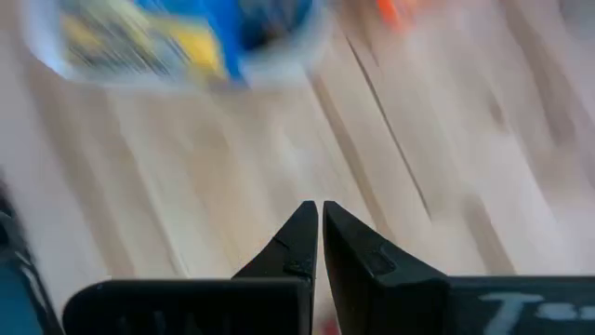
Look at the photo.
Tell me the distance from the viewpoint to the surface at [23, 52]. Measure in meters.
I'd estimate 0.314 meters.
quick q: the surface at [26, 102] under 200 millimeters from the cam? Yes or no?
No
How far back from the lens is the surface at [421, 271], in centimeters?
Around 6.1 centimeters.
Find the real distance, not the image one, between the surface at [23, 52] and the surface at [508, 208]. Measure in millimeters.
484 millimeters or so.
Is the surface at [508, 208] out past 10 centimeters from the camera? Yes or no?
Yes
